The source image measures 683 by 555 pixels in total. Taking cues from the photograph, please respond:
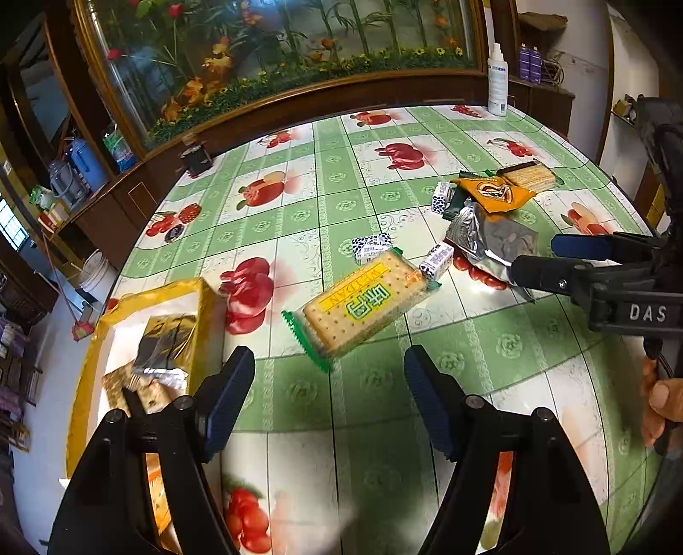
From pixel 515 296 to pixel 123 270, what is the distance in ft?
1.565

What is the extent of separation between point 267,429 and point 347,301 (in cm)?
10.9

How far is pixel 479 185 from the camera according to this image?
0.227m

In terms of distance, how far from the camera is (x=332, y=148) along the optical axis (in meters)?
0.393

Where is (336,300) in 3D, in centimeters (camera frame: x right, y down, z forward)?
(0.5, 1.5, 19.0)

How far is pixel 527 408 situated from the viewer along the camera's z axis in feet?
0.403

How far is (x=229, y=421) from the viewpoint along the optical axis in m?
0.081

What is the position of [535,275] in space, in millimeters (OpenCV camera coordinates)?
(112, -3, 110)

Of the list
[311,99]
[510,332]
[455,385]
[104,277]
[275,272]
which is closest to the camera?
[455,385]

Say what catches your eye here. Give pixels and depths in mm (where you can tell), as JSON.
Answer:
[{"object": "silver foil packet", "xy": [491, 239], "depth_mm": 182}, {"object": "yellow cracker pack", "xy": [364, 298], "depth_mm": 185}, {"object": "yellow box", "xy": [201, 325], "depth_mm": 180}, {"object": "white spray bottle", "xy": [497, 81]}, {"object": "table", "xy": [341, 191], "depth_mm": 308}]

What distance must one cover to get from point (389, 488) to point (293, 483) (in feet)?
0.201

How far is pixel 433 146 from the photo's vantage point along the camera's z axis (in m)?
0.342

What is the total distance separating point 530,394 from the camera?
0.419ft

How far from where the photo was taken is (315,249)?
0.255 metres

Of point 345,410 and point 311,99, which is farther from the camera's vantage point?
point 311,99

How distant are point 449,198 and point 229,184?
1.120ft

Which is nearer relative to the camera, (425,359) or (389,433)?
(425,359)

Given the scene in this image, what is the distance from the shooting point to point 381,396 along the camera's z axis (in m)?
0.159
